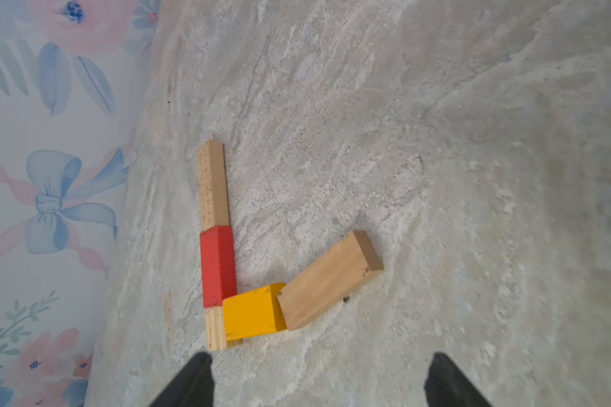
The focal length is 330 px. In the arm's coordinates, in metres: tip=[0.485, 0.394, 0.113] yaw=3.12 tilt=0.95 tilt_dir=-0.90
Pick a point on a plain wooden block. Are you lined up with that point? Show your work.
Plain wooden block: pixel (349, 265)
Where the gripper would land if it went straight down: (449, 326)
Error right in the image ≈ -0.049 m
Error up in the image ≈ 0.027 m
Image right, in the arm's axes = (cos(yaw), sin(yaw)) = (cos(3.12), sin(3.12)) = (-1.000, 0.022)
Image up, in the arm's axes = (-sin(yaw), cos(yaw)) = (-0.022, -1.000)
Move = error right × image right + error up × image up = -0.049 × (-1.000, 0.022) + 0.027 × (-0.022, -1.000) = (0.048, -0.028) m
Target = tip + move = (0.485, 0.394) + (0.048, -0.028) = (0.533, 0.366) m
Length of the move = √(0.048² + (-0.028)²) = 0.056 m
Lined up (within 0.02 m)? 0.056 ≥ 0.02, so no
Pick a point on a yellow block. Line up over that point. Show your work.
Yellow block: pixel (253, 311)
Where the gripper would land if it went straight down: (449, 326)
Error right in the image ≈ -0.135 m
Error up in the image ≈ -0.004 m
Image right, in the arm's axes = (cos(yaw), sin(yaw)) = (cos(3.12), sin(3.12)) = (-1.000, 0.022)
Image up, in the arm's axes = (-sin(yaw), cos(yaw)) = (-0.022, -1.000)
Move = error right × image right + error up × image up = -0.135 × (-1.000, 0.022) + (-0.004) × (-0.022, -1.000) = (0.135, 0.001) m
Target = tip + move = (0.485, 0.394) + (0.135, 0.001) = (0.620, 0.395) m
Length of the move = √(0.135² + 0.001²) = 0.135 m
Lined up before the move (within 0.02 m)? 0.135 ≥ 0.02, so no
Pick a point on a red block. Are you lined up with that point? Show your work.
Red block: pixel (216, 240)
Where the gripper would land if it went straight down: (449, 326)
Error right in the image ≈ -0.183 m
Error up in the image ≈ 0.044 m
Image right, in the arm's axes = (cos(yaw), sin(yaw)) = (cos(3.12), sin(3.12)) = (-1.000, 0.022)
Image up, in the arm's axes = (-sin(yaw), cos(yaw)) = (-0.022, -1.000)
Move = error right × image right + error up × image up = -0.183 × (-1.000, 0.022) + 0.044 × (-0.022, -1.000) = (0.182, -0.048) m
Target = tip + move = (0.485, 0.394) + (0.182, -0.048) = (0.667, 0.346) m
Length of the move = √(0.182² + (-0.048)²) = 0.188 m
Lined up (within 0.02 m)? 0.188 ≥ 0.02, so no
